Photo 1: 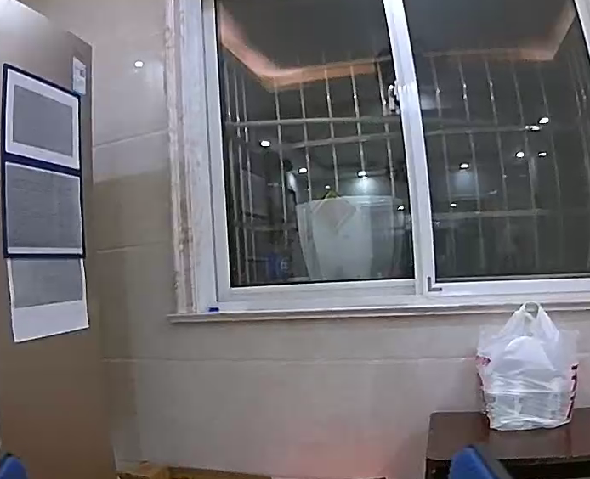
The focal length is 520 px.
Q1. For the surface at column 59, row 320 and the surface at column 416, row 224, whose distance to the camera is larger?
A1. surface at column 416, row 224

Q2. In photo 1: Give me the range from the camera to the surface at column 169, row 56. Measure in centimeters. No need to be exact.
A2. 173

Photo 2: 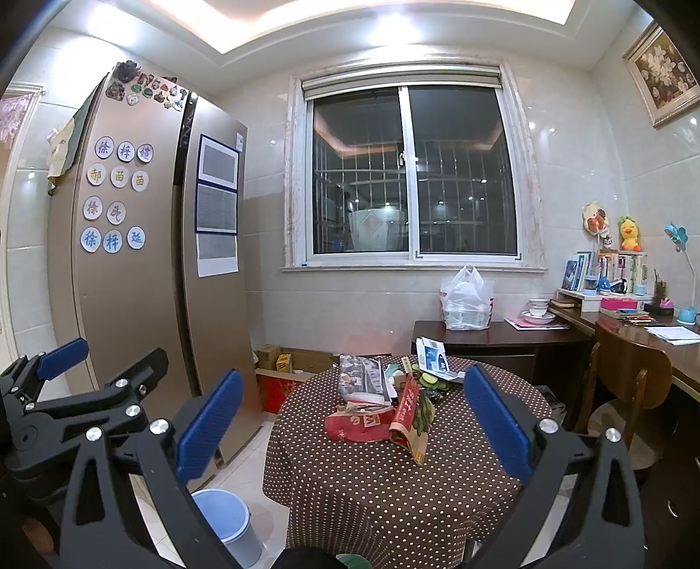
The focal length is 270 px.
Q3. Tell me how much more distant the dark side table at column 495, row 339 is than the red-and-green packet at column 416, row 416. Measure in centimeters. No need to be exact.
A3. 68

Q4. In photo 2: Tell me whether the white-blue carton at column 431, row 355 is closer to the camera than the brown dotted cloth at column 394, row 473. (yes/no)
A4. No

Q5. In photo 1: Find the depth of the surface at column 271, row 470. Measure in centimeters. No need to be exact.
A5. 156

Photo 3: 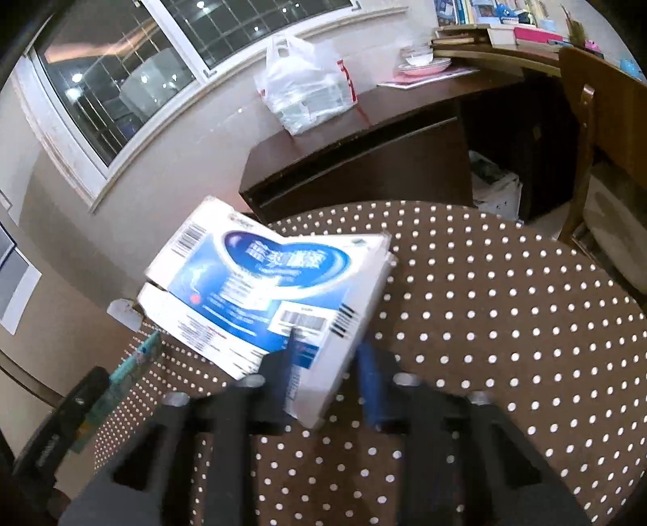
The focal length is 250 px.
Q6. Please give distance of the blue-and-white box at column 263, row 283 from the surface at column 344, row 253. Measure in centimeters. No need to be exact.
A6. 7

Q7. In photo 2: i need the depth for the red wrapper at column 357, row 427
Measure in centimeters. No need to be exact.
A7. 41

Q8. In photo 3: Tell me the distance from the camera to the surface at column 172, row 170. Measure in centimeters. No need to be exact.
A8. 79

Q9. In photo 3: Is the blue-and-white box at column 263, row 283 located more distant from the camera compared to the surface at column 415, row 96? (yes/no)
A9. No

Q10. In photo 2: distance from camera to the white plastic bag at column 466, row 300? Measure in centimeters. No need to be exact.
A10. 121

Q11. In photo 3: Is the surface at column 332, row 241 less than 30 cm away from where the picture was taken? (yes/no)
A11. Yes

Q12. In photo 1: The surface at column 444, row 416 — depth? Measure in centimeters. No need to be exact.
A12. 136

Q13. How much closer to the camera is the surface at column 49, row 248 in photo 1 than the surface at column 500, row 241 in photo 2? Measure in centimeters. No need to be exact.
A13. 28

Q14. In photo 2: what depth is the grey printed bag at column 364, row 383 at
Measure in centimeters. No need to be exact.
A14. 51

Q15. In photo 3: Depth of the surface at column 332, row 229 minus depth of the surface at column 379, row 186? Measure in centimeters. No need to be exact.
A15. -37

